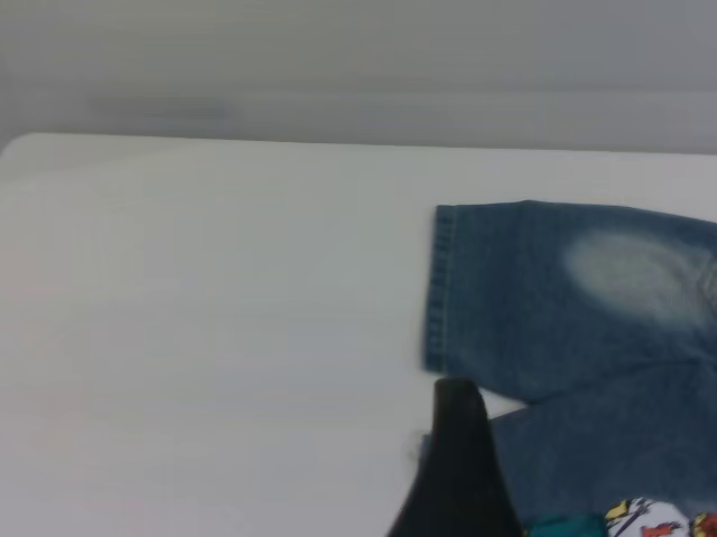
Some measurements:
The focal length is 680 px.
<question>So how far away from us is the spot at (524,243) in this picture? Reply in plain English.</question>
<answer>Around 633 mm.</answer>
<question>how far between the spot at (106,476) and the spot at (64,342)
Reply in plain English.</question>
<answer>Estimated: 125 mm.</answer>
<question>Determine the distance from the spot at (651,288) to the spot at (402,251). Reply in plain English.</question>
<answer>Estimated: 221 mm.</answer>
